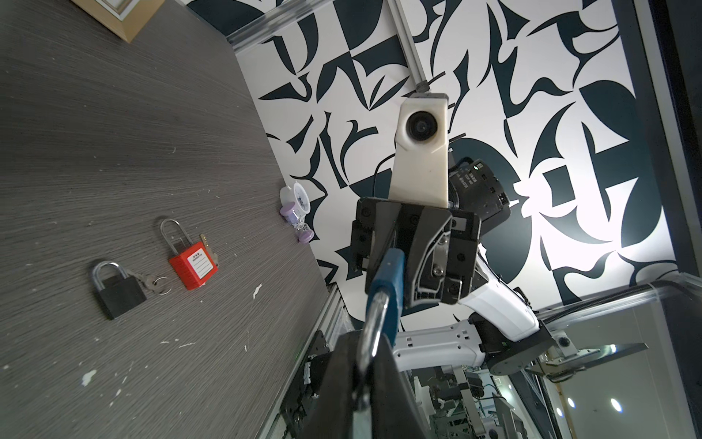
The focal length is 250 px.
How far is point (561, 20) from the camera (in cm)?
61.3
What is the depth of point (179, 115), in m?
0.397
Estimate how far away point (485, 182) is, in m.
0.250
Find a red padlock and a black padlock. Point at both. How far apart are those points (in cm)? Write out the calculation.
Red padlock: pixel (193, 264), depth ≈ 31.1 cm
Black padlock: pixel (118, 297), depth ≈ 23.4 cm
Offset across the image ≈ 2.5 cm
Depth offset = 31.1 - 23.4 = 7.7 cm
Distance = √(offset across the image² + depth offset²) = √(2.5² + 7.7²) = 8.1 cm
